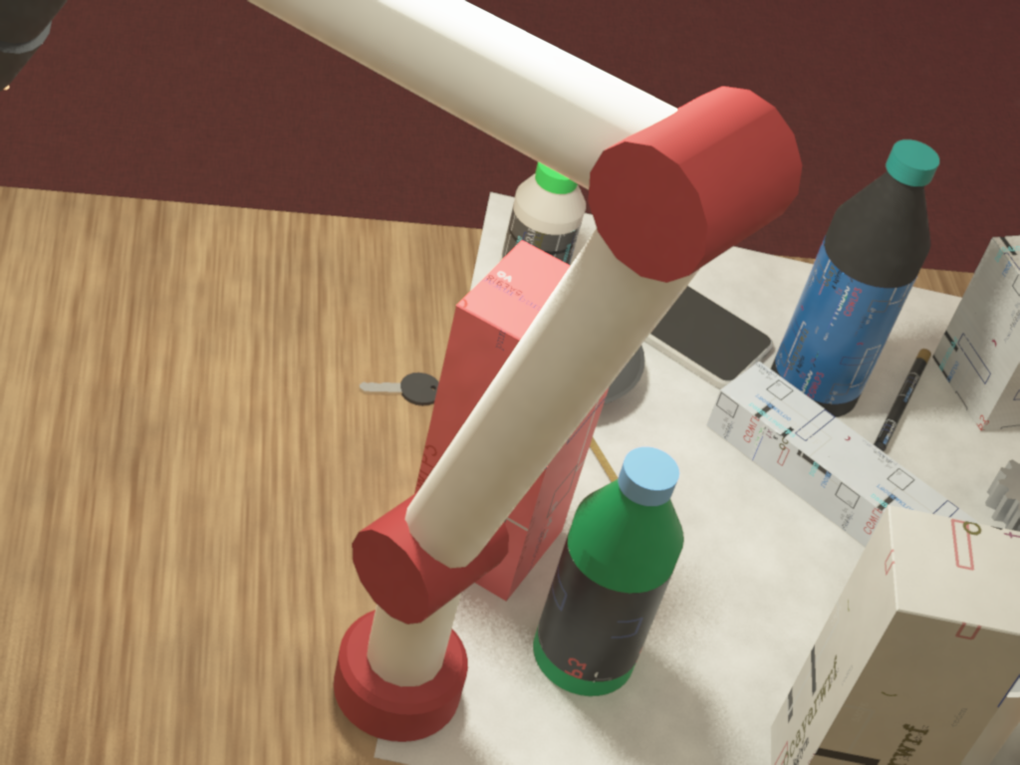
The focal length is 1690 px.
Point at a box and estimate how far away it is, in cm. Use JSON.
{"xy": [819, 454], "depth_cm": 109.6}
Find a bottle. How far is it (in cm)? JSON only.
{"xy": [611, 578], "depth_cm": 89.9}
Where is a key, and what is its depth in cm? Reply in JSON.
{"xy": [408, 388], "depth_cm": 111.6}
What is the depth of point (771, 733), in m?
0.977
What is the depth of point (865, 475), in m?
1.091
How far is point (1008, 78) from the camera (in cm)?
313.7
